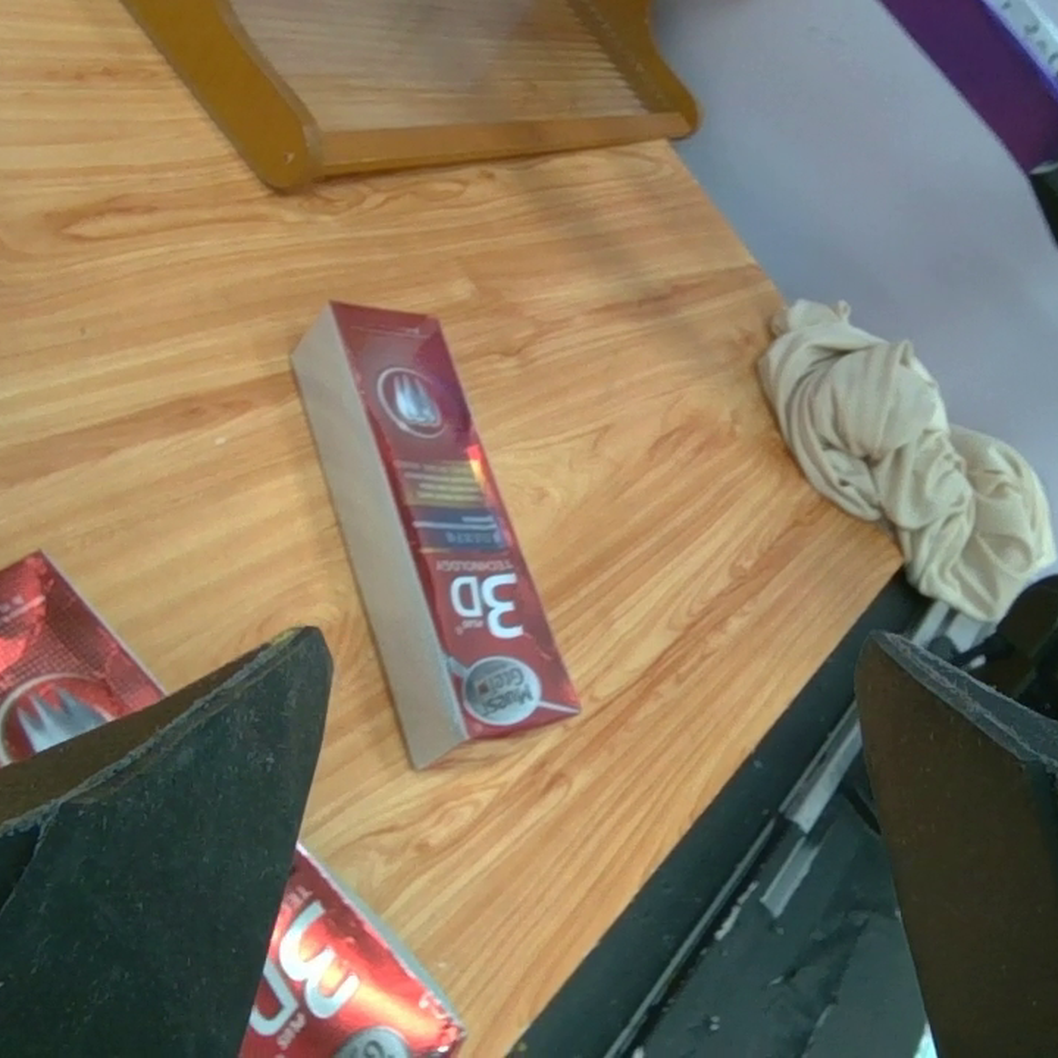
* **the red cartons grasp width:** 66 millimetres.
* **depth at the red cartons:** 375 millimetres.
